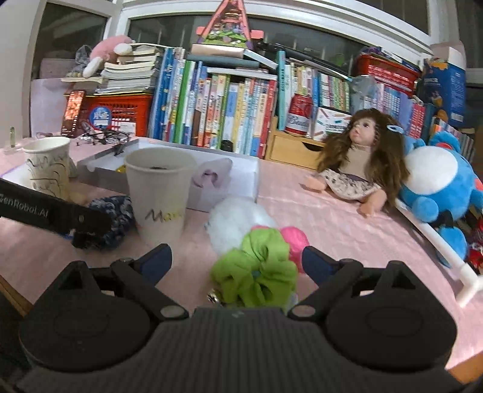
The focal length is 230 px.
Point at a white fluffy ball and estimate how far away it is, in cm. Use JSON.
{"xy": [238, 218], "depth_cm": 23.1}
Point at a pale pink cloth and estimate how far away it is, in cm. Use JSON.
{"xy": [211, 177], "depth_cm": 32.8}
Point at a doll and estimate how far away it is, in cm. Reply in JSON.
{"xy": [359, 157], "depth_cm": 44.1}
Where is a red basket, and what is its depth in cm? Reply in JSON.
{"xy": [118, 113], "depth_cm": 60.9}
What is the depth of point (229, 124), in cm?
65.7
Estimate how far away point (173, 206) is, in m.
0.21
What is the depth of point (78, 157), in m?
0.42
